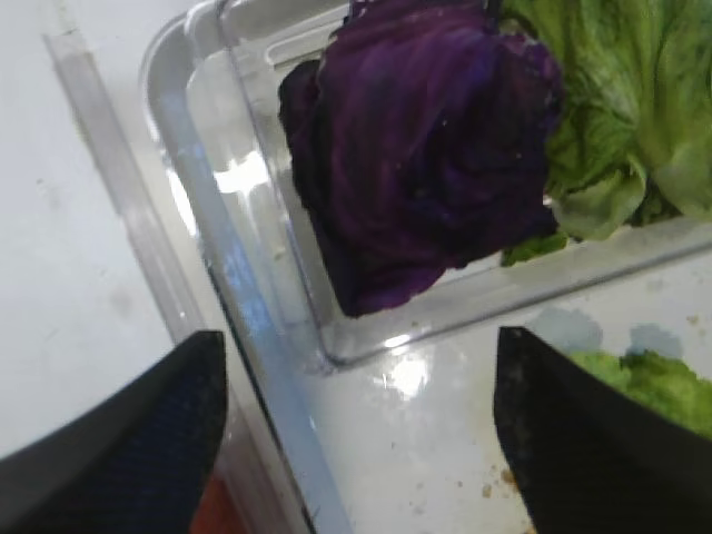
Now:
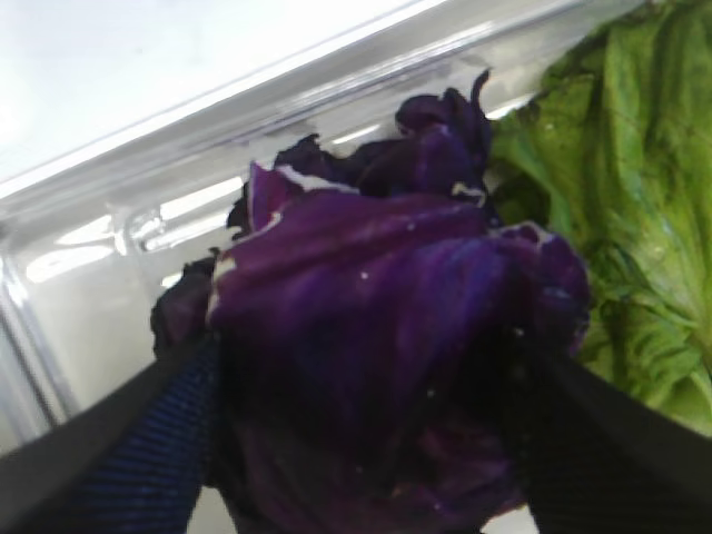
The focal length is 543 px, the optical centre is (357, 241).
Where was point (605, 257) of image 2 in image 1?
[573, 77]
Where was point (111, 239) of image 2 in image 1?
[252, 63]
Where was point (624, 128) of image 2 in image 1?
out of view
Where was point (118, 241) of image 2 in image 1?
[256, 65]
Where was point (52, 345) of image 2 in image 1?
[209, 131]
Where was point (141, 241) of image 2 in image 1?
[271, 66]
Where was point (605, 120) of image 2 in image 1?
out of view
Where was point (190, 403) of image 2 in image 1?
on the gripper
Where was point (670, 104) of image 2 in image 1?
out of view
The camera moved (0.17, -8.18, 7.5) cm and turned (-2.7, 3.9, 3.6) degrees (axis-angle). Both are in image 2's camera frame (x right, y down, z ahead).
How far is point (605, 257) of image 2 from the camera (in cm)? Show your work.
Match in image 1: (573, 77)
Lens distortion: small
Without the rotation = (573, 77) rotated by (2.7, -3.9, -3.6) degrees = (523, 41)
Parallax in y = 41 − 257 = -216 px
Pixels from centre = 41 − 241 = -200 px
Depth = (focal length × move down − pixels from centre × move ahead) / parallax = (543 × (-8.18) − (-200) × 7.5) / (-216) = (-4441.74 − (-1500)) / (-216) = -2941.74 / (-216) = 13.6 cm
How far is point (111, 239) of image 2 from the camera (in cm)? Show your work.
Match in image 1: (252, 63)
Lens distortion: small
Without the rotation = (252, 63) rotated by (2.7, -3.9, -3.6) degrees = (199, 39)
Parallax in y = 39 − 239 = -200 px
Pixels from centre = 39 − 241 = -202 px
Depth = (focal length × move down − pixels from centre × move ahead) / parallax = (543 × (-8.18) − (-202) × 7.5) / (-200) = (-4441.74 − (-1515)) / (-200) = -2926.74 / (-200) = 14.6 cm
